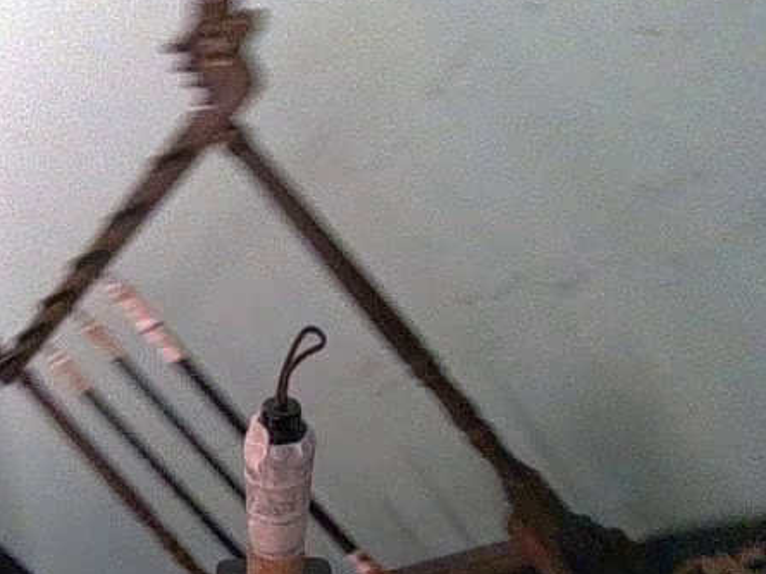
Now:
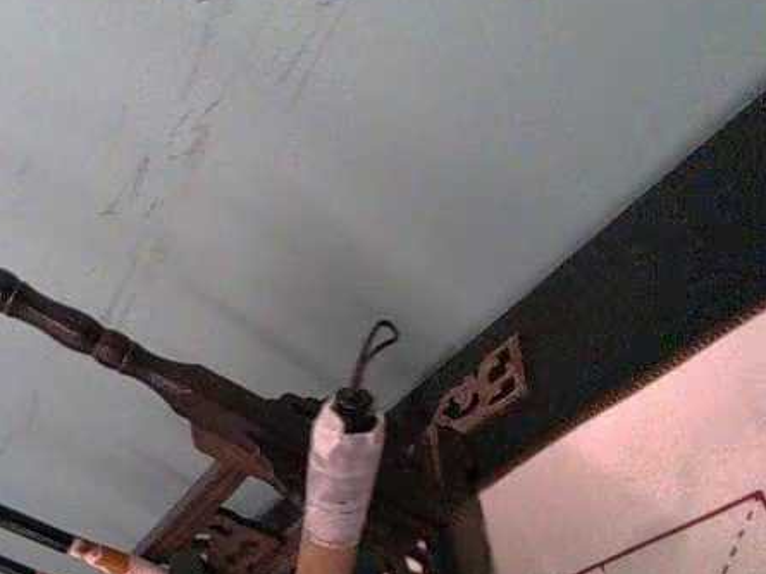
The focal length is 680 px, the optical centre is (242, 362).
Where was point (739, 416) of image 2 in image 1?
out of view
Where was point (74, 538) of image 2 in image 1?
[357, 546]
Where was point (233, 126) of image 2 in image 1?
[612, 282]
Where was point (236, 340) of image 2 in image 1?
[514, 435]
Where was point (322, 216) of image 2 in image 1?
[650, 374]
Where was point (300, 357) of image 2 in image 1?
[563, 470]
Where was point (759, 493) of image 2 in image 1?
out of view
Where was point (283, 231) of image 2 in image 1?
[607, 372]
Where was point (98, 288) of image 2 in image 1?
hidden
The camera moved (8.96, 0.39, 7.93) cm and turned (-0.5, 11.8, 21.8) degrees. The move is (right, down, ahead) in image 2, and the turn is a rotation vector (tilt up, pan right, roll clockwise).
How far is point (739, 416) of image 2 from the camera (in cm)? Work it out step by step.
Same point in image 1: out of view, so can't triangulate
Depth ≈ 19.5 cm
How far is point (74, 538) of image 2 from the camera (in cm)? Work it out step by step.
Same point in image 1: (357, 546)
Lens distortion: small
Without the rotation = (357, 546) rotated by (0.5, -11.8, -21.8) degrees = (276, 507)
Disparity in x = 276 − 74 = 202 px
Pixels from centre = 276 − 242 = 34 px
Depth = (focal length × move right − pixels from centre × move ahead) ÷ disparity = (680 × 8.96 − 34 × 7.93) ÷ 202 = (6092.8 − 269.62) ÷ 202 = 5823.18 ÷ 202 = 28.8 cm
